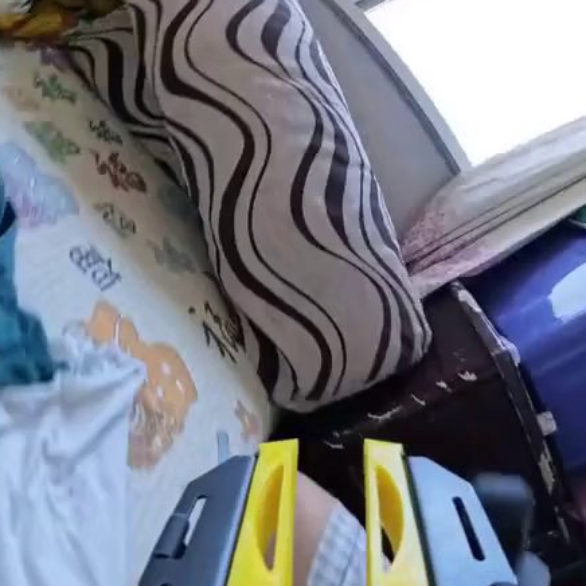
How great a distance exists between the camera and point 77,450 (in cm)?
28.7

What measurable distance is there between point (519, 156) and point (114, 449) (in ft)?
3.424

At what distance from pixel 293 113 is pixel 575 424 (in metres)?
0.733

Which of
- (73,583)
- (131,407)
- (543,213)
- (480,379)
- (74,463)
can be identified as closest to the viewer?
(73,583)

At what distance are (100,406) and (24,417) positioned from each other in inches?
3.23

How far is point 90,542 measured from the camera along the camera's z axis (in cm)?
23.7

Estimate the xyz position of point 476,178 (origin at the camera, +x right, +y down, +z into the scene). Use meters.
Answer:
(0.449, -0.323, 0.912)

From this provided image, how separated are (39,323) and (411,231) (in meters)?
0.885

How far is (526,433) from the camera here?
512 mm

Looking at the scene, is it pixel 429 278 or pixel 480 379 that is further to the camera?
pixel 429 278

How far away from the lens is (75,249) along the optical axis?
0.461 metres

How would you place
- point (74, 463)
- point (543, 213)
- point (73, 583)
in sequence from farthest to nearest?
1. point (543, 213)
2. point (74, 463)
3. point (73, 583)

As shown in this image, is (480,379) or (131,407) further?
(480,379)

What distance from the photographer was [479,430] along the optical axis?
0.536m

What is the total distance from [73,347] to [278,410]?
1.247 feet

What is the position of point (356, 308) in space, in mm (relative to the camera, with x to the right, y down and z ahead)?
(102, 23, 609)

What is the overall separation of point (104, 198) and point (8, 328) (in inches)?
13.25

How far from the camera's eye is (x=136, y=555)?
10.16 inches

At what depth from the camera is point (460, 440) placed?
55.1 centimetres

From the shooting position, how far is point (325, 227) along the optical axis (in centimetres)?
59.9

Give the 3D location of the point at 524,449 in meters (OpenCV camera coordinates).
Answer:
(0.399, 0.241, 0.523)

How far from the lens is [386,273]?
640 millimetres
